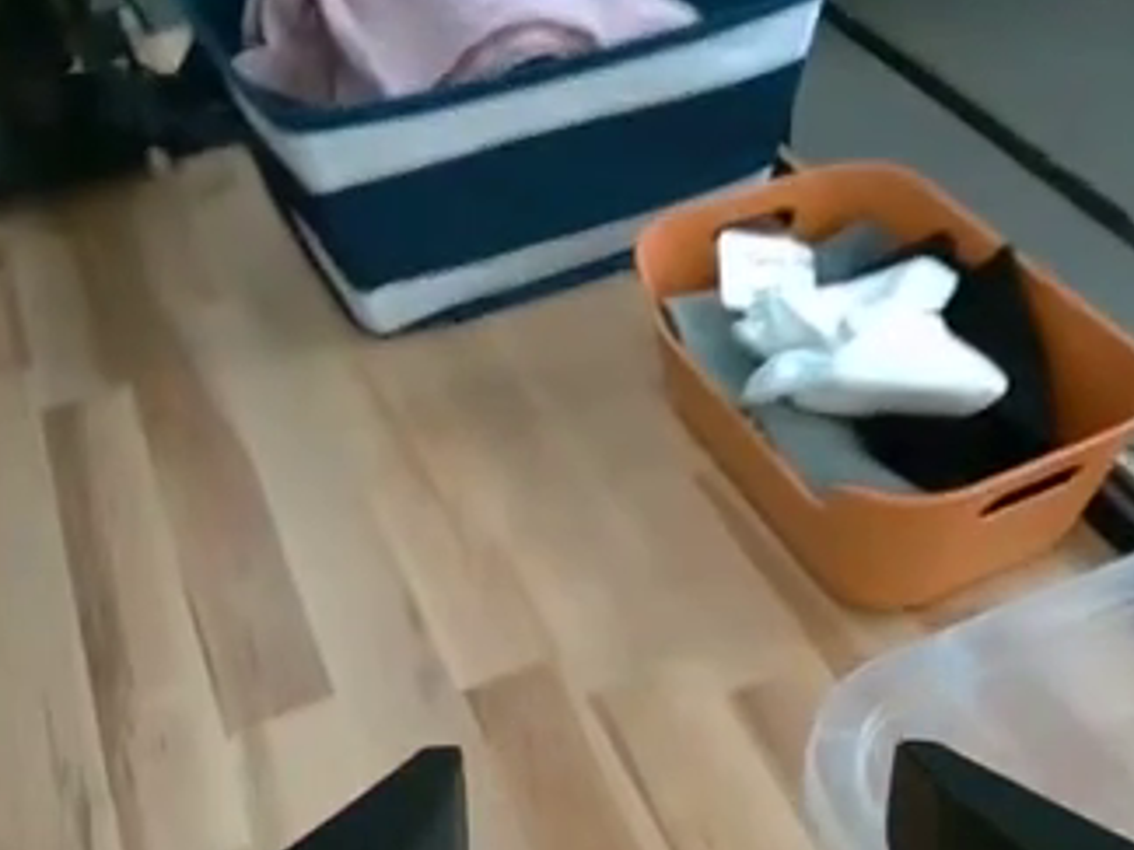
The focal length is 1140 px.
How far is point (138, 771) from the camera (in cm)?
42.1
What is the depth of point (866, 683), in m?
0.26
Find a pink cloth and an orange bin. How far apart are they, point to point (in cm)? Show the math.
Pink cloth: pixel (362, 29), depth ≈ 51.3 cm
Orange bin: pixel (890, 550), depth ≈ 41.8 cm
Difference across the image ≈ 32.3 cm
Depth difference = 51.3 - 41.8 = 9.5 cm
Distance = √(difference across the image² + depth difference²) = √(32.3² + 9.5²) = 33.7 cm
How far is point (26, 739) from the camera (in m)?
0.43
